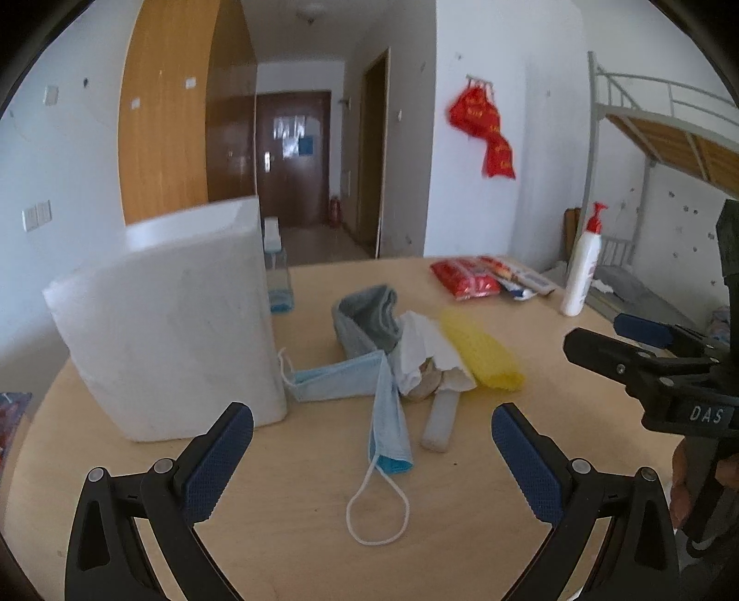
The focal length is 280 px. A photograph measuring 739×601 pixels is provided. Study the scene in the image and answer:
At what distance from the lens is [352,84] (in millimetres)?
2533

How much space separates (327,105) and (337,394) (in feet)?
13.574

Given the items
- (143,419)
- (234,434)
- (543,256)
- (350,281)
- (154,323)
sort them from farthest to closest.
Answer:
1. (543,256)
2. (350,281)
3. (143,419)
4. (154,323)
5. (234,434)

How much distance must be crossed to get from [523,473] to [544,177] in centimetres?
230.1

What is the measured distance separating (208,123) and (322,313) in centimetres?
156.6

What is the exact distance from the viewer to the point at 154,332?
0.465 feet

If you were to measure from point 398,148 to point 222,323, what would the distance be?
2.076 metres

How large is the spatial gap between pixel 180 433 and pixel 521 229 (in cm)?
221.5

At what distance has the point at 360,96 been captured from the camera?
232.2cm

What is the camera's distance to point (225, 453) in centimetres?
7.9

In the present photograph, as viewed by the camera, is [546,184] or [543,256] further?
[543,256]

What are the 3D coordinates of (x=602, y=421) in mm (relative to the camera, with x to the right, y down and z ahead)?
(248, 106, 214)

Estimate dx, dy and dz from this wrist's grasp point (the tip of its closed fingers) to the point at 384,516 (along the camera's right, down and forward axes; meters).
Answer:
(0.009, 0.095, 0.027)

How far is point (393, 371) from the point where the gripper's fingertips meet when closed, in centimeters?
12.0

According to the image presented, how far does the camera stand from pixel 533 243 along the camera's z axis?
6.326ft

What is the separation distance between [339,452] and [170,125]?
1741 mm

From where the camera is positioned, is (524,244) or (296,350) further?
(524,244)

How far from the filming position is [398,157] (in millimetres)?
1825

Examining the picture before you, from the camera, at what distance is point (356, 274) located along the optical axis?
1.628 ft

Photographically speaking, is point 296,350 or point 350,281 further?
point 350,281

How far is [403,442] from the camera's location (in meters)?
0.194

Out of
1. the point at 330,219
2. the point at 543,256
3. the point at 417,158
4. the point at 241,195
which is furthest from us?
the point at 330,219

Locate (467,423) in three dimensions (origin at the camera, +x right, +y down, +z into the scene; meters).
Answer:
(0.084, 0.089, 0.228)

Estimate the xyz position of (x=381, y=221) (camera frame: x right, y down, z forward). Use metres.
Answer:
(0.092, -0.856, 2.338)

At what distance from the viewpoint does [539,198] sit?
5.650 feet

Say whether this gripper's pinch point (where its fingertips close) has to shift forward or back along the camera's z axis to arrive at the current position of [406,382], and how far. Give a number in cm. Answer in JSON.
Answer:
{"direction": "forward", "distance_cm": 9.7}

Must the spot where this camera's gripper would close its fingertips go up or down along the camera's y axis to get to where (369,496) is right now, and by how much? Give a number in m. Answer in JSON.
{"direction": "down", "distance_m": 0.087}
